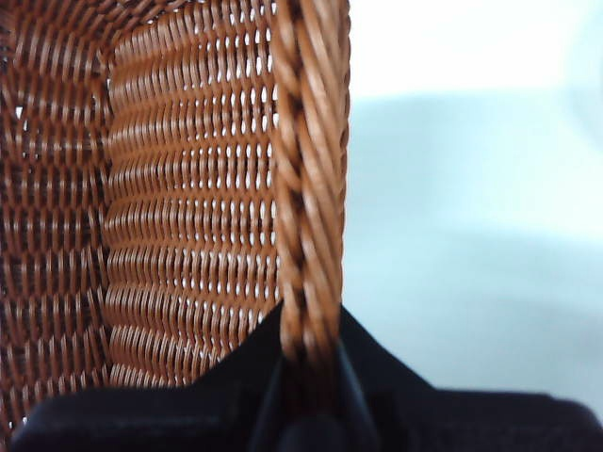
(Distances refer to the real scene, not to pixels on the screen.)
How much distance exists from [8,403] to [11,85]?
0.536 ft

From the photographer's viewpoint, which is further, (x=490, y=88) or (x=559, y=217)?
(x=490, y=88)

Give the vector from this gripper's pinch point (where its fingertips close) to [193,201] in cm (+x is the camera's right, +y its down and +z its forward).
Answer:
(-5.7, -4.1, 8.3)

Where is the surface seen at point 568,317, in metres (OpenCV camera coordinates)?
(0.166, 0.060, 0.273)

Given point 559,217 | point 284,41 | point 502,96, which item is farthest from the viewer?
point 502,96

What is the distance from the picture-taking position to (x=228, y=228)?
19.4 centimetres

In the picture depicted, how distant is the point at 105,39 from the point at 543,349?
12.69 inches

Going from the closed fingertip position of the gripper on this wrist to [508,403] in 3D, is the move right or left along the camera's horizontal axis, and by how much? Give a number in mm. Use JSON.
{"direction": "right", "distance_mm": 25}

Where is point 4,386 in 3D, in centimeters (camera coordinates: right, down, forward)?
(-15.3, 8.2, 21.3)

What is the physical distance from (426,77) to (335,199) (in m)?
0.33

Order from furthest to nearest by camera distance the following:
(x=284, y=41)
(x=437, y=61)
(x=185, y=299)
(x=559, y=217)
1. (x=437, y=61)
2. (x=559, y=217)
3. (x=185, y=299)
4. (x=284, y=41)

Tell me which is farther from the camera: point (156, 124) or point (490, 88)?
point (490, 88)

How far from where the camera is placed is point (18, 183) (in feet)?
0.74

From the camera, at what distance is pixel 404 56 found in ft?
1.32

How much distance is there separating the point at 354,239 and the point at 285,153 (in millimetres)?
257

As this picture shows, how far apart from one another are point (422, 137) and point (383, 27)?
140 mm

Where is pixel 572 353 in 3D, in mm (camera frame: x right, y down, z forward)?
(164, 80, 265)

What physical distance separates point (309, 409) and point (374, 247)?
247 mm

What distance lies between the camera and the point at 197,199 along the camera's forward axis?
20.5 cm

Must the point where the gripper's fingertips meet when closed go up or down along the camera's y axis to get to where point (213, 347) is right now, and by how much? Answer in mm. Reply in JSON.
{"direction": "down", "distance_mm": 27}

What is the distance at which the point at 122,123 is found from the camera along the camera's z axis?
240mm

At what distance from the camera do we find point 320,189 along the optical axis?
0.09m

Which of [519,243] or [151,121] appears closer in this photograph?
[151,121]

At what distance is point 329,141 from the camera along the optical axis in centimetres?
9.2

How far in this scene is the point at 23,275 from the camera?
22.4 centimetres

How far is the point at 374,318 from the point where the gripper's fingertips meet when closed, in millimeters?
203

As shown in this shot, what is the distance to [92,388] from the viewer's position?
243mm
